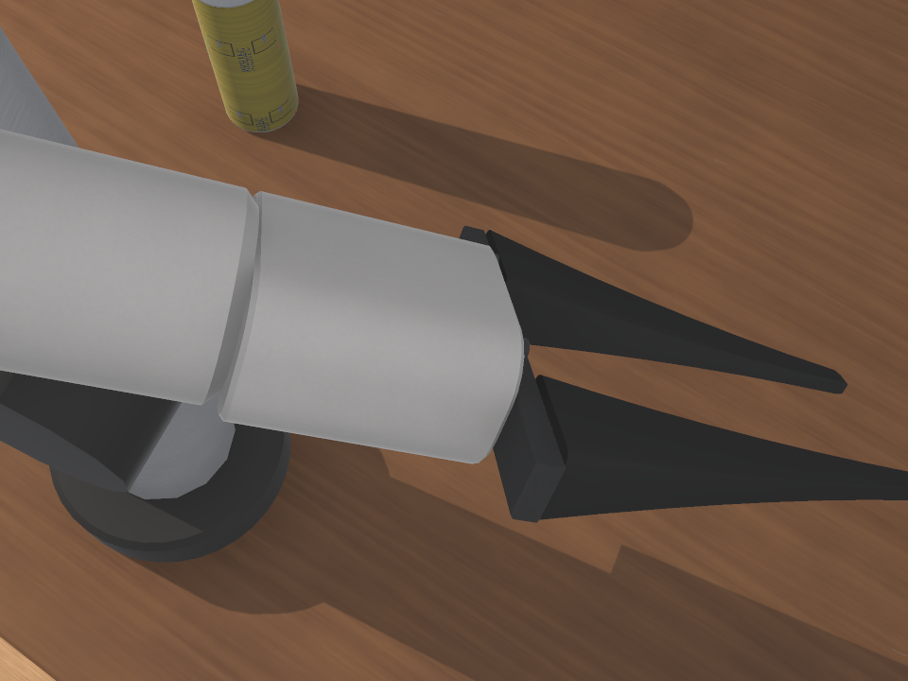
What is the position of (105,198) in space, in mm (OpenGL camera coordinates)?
(-62, 25, -184)

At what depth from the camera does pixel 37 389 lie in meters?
0.416

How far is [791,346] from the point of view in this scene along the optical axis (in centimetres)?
67.6

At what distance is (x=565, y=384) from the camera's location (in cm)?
20.9

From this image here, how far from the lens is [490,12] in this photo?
0.793 metres

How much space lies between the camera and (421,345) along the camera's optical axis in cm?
19.4

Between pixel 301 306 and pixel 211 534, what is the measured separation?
1.413 ft

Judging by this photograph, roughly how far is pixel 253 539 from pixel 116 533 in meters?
0.079

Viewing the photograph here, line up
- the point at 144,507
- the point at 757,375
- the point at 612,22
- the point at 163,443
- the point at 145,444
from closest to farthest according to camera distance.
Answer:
the point at 757,375 → the point at 145,444 → the point at 163,443 → the point at 144,507 → the point at 612,22

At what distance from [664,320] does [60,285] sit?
14.5 centimetres

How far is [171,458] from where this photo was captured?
1.789 ft

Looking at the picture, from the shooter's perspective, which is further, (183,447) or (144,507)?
(144,507)

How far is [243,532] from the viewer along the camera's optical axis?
2.011 feet

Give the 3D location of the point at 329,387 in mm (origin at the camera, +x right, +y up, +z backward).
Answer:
(-23, -9, -192)

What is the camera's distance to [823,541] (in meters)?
0.621

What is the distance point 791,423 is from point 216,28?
0.438 m

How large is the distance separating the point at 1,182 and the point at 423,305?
7.8cm

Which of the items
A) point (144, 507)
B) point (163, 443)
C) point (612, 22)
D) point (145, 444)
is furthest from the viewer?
point (612, 22)

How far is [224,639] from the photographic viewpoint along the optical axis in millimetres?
594

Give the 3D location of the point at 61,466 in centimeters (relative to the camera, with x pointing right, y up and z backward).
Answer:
(-18.7, -6.0, -49.2)

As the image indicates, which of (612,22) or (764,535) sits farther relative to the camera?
(612,22)

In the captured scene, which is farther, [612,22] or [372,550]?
[612,22]

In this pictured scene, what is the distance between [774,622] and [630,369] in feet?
0.577
